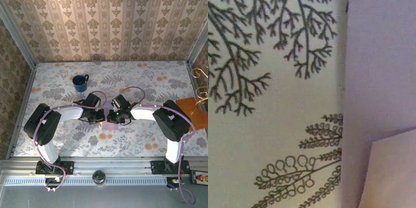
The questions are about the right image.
Q: Please report the distance between the lens and pixel (280, 9).
[1] 35 mm
[2] 125 mm
[3] 67 mm
A: 3
Q: Let me know the depth of pixel (288, 187).
[1] 160 mm
[2] 77 mm
A: 2
Q: whats closer to the camera pixel (211, 112) or pixel (403, 192)
[1] pixel (403, 192)
[2] pixel (211, 112)
A: 2
